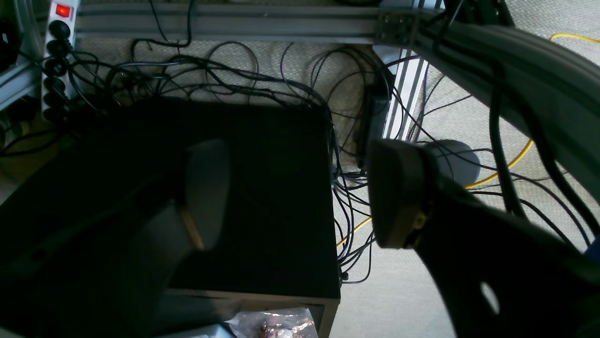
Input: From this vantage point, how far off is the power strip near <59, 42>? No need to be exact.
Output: About 19 inches
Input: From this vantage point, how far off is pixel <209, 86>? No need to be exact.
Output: About 25 inches
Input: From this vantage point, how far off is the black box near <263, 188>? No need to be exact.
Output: About 15 inches
